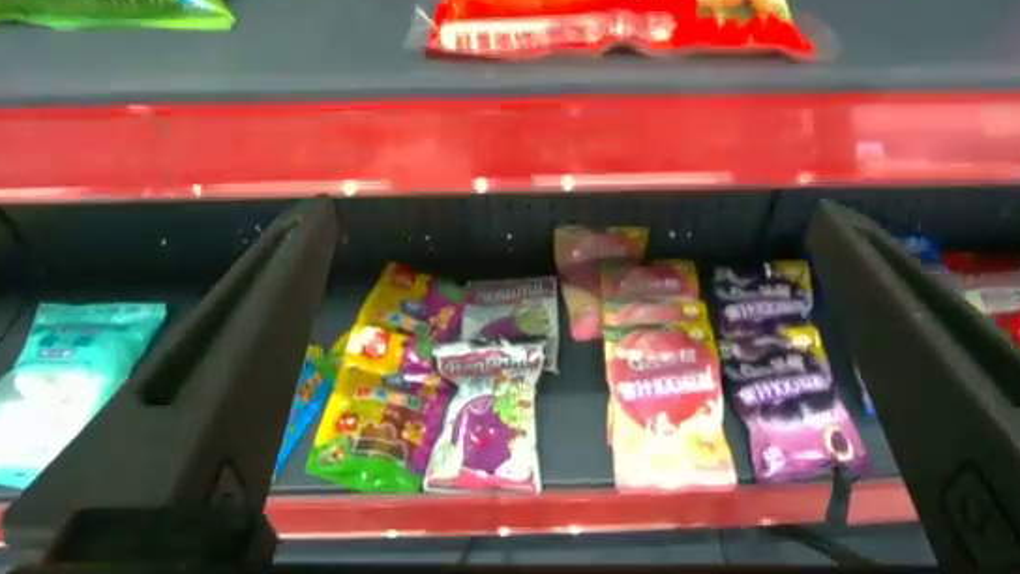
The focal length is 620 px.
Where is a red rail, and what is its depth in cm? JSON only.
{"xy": [531, 143], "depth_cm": 26.8}
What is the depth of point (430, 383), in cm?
62.3
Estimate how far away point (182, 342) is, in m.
0.085
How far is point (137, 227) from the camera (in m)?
0.693
